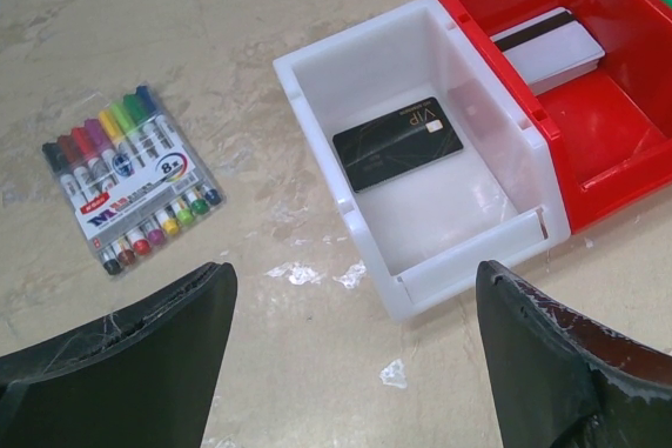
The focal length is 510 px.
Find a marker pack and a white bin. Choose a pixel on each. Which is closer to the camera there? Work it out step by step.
Marker pack: pixel (135, 181), depth ≈ 38.5 cm
White bin: pixel (470, 211), depth ≈ 34.9 cm
Comparison: 34.9 < 38.5
Closer: white bin
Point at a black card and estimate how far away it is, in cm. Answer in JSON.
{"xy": [408, 138], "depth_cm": 38.0}
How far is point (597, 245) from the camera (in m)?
0.329
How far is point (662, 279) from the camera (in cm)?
31.3
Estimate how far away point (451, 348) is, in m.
0.310
